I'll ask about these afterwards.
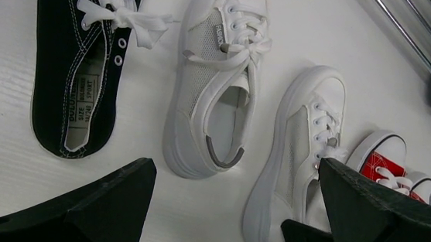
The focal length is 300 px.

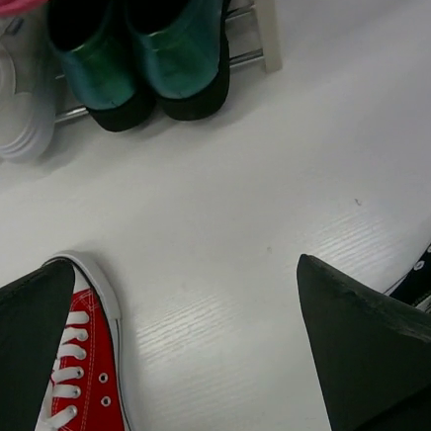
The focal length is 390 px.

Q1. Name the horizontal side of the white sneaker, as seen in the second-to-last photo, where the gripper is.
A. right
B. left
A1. B

